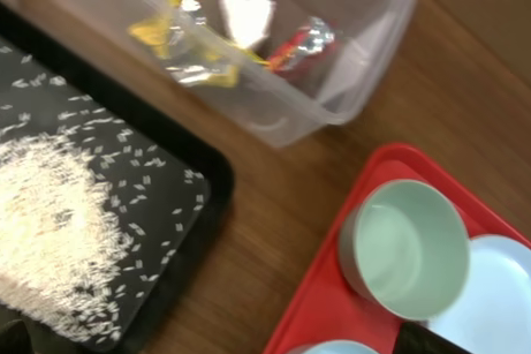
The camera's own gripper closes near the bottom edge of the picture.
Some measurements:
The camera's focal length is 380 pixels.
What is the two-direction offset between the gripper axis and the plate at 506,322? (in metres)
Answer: Right by 0.305 metres, down by 0.205 metres
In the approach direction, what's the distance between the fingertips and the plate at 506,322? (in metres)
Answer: About 0.226 metres
